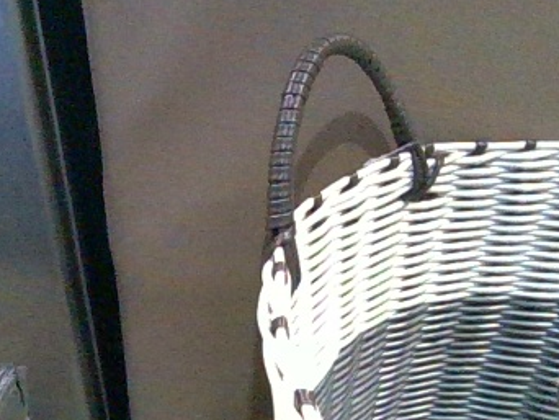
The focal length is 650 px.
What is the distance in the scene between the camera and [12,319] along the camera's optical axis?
471 millimetres

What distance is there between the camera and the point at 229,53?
403 millimetres

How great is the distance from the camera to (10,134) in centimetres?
40.0

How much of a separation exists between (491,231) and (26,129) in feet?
1.03

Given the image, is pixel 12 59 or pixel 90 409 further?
pixel 90 409

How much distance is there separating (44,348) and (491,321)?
34.1cm

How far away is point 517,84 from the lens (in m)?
0.42

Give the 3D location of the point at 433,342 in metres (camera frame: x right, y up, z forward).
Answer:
(0.116, -0.100, 0.499)

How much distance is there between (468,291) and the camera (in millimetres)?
484

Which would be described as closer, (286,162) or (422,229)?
(286,162)

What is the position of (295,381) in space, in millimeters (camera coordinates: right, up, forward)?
(5, -60, 225)

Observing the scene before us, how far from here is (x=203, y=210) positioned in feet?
1.50

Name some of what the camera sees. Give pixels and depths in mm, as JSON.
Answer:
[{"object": "white wicker basket", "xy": [486, 255], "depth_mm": 470}, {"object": "washing machine", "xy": [10, 157], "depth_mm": 407}]

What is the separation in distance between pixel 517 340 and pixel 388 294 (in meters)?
0.14

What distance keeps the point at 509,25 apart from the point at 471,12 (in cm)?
2.5

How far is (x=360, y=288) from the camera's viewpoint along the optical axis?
0.42 meters

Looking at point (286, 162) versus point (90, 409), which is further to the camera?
point (90, 409)

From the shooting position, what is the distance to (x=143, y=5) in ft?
1.27
